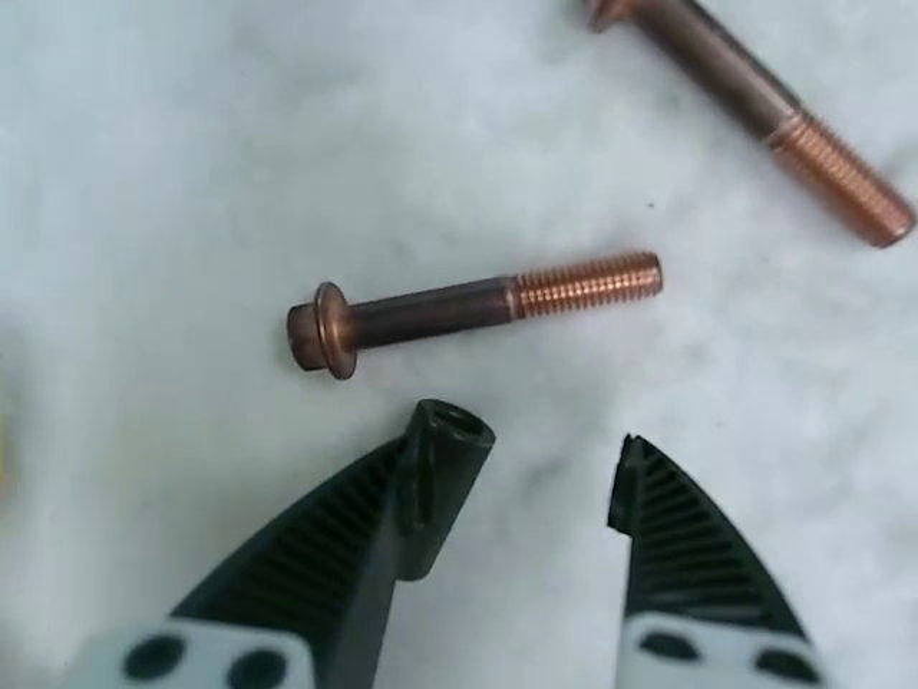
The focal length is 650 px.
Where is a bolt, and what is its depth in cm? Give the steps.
Position in the image: (330, 329)
Edge pixels: (289, 335), (596, 306)
Size in the image = √((596 − 289)² + (335 − 306)²) = 308 px
Actual size ≈ 6.4 cm
Distance = focal length × actual size / size in the image = 650 × 6.4 / 308 = 13.5 cm
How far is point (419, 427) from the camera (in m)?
0.121
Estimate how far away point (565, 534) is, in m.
0.142
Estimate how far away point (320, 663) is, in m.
0.076
